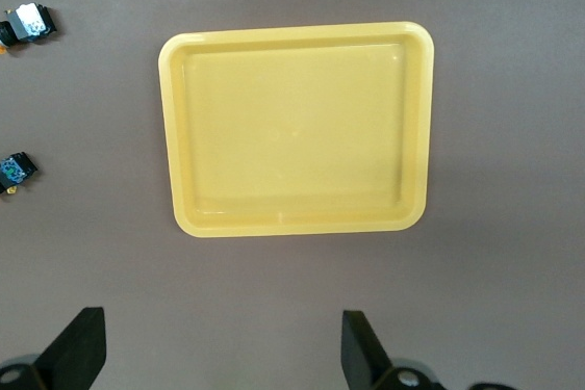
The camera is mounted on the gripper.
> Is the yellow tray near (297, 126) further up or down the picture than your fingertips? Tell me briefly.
In the picture, the yellow tray near (297, 126) appears further up.
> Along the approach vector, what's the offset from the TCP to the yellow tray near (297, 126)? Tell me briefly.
0.380 m forward.
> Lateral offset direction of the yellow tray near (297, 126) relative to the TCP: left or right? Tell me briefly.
Right, that's it.
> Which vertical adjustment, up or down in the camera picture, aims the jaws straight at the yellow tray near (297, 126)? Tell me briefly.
Up, as the camera sees it.
